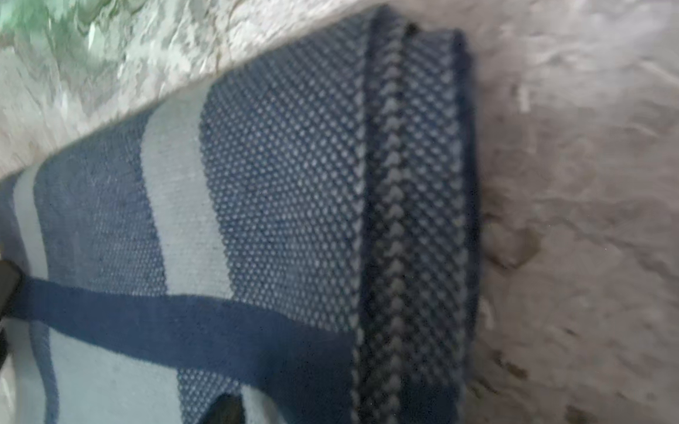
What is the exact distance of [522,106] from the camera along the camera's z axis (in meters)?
0.080

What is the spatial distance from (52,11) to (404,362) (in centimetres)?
28.4

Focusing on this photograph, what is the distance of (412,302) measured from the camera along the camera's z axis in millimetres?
78

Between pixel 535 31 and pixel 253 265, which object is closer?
pixel 535 31

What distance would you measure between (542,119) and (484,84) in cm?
1.4

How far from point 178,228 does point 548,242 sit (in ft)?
0.331

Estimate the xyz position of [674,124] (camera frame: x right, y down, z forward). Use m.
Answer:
(0.057, -0.014, 0.067)

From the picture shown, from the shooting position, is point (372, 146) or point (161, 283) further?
point (161, 283)

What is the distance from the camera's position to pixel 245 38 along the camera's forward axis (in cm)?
13.0

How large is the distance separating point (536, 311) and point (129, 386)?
0.477 ft

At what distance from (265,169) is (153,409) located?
0.330 ft

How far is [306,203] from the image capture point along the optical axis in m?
0.087

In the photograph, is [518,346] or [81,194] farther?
[81,194]

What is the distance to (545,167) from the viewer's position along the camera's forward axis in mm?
79

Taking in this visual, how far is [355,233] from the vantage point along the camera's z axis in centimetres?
7.8

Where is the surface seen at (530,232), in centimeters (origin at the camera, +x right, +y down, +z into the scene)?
(3.9, 0.4, 8.2)

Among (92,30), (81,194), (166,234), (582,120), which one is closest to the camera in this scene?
(582,120)

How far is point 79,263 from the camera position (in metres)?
0.168

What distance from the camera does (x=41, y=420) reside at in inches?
8.30

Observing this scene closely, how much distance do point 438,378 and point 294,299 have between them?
0.035m

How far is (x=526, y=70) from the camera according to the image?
0.260 ft

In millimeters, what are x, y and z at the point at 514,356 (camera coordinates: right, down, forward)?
(37, 29, 86)

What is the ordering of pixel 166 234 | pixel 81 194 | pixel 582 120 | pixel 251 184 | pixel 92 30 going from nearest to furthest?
pixel 582 120 → pixel 251 184 → pixel 166 234 → pixel 81 194 → pixel 92 30
